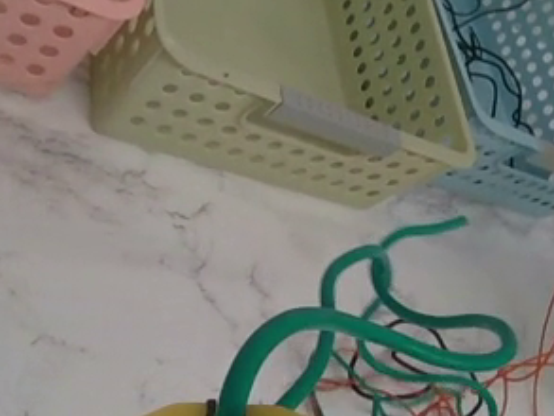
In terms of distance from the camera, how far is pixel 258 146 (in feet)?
1.277

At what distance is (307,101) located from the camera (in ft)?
1.155

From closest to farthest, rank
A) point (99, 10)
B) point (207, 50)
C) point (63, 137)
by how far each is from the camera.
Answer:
point (99, 10)
point (63, 137)
point (207, 50)

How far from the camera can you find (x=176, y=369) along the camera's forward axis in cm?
33.6

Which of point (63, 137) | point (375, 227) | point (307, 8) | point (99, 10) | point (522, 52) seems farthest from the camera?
point (522, 52)

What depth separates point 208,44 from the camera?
0.455 m

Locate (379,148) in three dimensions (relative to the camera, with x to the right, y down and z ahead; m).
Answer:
(0.052, -0.030, 0.384)

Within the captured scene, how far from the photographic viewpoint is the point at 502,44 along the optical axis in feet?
2.269

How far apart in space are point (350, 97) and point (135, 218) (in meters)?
0.211

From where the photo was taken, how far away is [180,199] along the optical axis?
0.385 m

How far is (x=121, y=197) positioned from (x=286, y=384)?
0.125 meters

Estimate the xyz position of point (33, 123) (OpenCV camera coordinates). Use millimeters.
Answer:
(-117, -40, 347)

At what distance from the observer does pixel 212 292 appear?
0.370 meters

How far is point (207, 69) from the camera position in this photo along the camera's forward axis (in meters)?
0.317

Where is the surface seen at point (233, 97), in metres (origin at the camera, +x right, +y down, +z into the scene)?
(-0.021, -0.052, 0.346)

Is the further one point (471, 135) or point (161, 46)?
point (471, 135)

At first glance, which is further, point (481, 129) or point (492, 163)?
point (492, 163)

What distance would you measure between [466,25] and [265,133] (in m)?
0.396

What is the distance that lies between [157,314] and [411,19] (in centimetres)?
26.7

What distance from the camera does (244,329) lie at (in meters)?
0.373

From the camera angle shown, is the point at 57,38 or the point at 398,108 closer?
the point at 57,38

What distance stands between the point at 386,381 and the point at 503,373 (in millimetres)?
113

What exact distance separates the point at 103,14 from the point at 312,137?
13.9 centimetres
